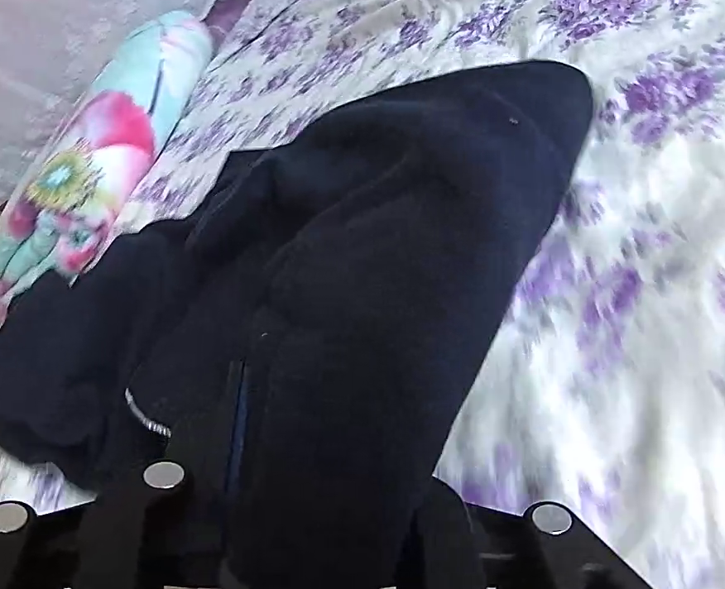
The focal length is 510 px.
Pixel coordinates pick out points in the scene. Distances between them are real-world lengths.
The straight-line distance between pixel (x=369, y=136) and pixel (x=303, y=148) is 0.04 m.
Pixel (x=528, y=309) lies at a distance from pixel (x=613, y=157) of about 0.07 m.
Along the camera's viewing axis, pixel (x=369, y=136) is 0.19 m out.
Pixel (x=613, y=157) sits 0.17 m from the camera.
